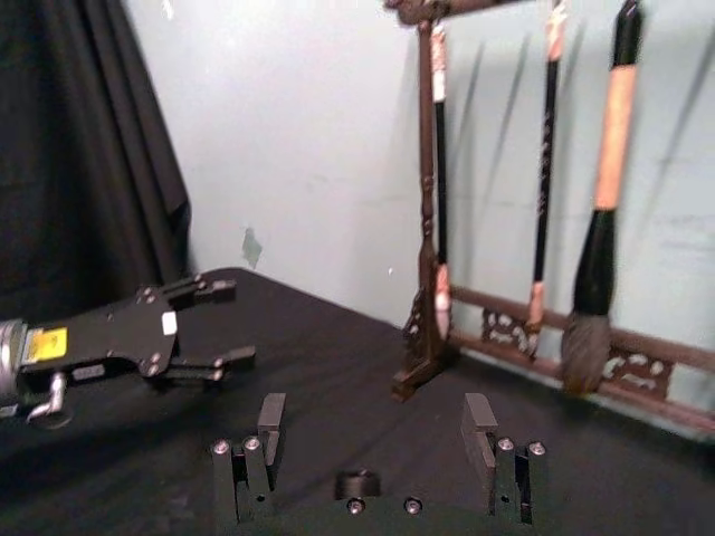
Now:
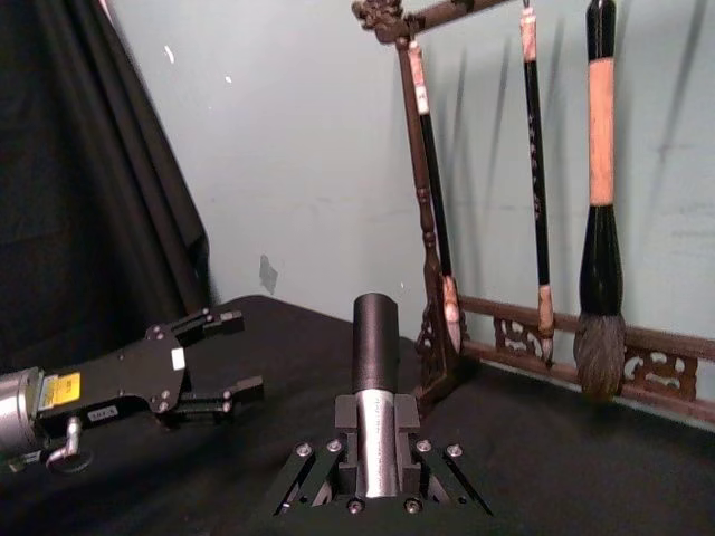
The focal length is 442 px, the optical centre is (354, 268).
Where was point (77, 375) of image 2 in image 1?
[64, 331]
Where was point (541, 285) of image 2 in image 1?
[535, 281]
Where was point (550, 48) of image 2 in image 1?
[569, 50]
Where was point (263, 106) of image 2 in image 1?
[265, 75]
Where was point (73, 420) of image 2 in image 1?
[57, 376]
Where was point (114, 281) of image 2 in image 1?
[90, 240]
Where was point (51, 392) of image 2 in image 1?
[36, 346]
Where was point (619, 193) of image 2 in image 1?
[621, 200]
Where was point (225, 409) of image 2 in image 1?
[215, 377]
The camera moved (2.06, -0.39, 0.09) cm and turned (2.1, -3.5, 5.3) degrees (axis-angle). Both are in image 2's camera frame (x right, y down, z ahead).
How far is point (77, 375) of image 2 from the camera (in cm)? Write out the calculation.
In image 1: (64, 331)
Lens distortion: small
Without the rotation = (64, 331) rotated by (-2.1, 3.5, -5.3) degrees = (107, 370)
Parallax in x = 107 - 77 = 30 px
Pixels from centre = 107 - 354 = -247 px
Depth = (focal length * move right - pixels from centre * move ahead) / parallax = (442 * 2.06 - (-247) * 0.09) / 30 = (910.52 - (-22.23)) / 30 = 932.75 / 30 = 31.1 cm
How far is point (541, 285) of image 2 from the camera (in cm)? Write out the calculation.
In image 1: (535, 281)
Lens distortion: small
Without the rotation = (535, 281) rotated by (-2.1, 3.5, -5.3) degrees = (569, 279)
Parallax in x = 569 - 541 = 28 px
Pixels from centre = 569 - 354 = 215 px
Depth = (focal length * move right - pixels from centre * move ahead) / parallax = (442 * 2.06 - 215 * 0.09) / 28 = (910.52 - 19.35) / 28 = 891.17 / 28 = 31.8 cm
